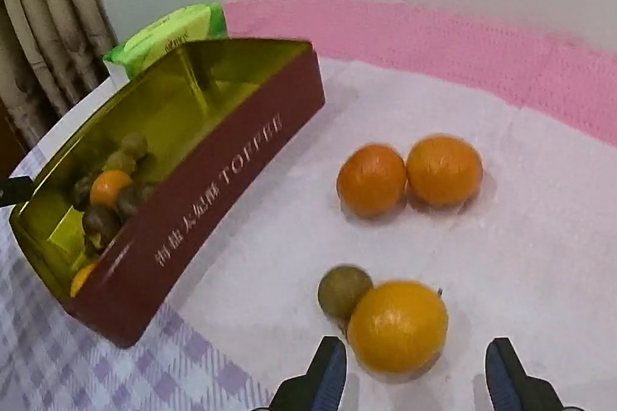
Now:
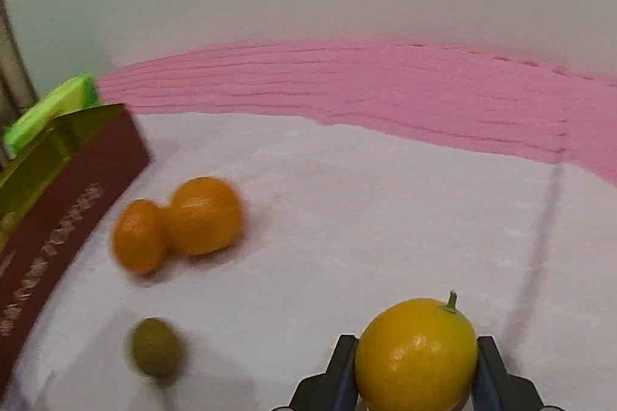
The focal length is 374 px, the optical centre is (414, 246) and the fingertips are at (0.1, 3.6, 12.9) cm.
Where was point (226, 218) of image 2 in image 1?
[470, 176]
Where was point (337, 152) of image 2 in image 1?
[532, 134]
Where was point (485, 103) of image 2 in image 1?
out of view
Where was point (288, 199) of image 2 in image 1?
[500, 169]
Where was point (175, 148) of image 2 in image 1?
[354, 96]
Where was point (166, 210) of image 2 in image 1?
[404, 158]
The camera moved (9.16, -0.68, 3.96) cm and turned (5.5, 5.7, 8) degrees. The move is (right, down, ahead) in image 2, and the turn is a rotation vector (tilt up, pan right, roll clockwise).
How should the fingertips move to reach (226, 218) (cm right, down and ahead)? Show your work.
Match in image 1: (470, 176)
Lens distortion: too large to triangulate
Depth by eye ≈ 15.3 cm
Right of the camera ≈ -8.5 cm
Down from the camera ≈ -1.2 cm
Offset = (right, down, depth) - fingertips = (-8.5, -1.2, 15.3) - (0.1, 3.6, 12.9) = (-8.6, -4.8, 2.4) cm
Between the fingers? no
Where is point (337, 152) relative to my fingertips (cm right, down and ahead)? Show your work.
Match in image 1: (532, 134)
Lens distortion: too large to triangulate
Depth by eye ≈ 21.0 cm
Right of the camera ≈ -4.5 cm
Down from the camera ≈ -5.5 cm
Offset = (right, down, depth) - fingertips = (-4.5, -5.5, 21.0) - (0.1, 3.6, 12.9) = (-4.6, -9.1, 8.1) cm
Between the fingers? no
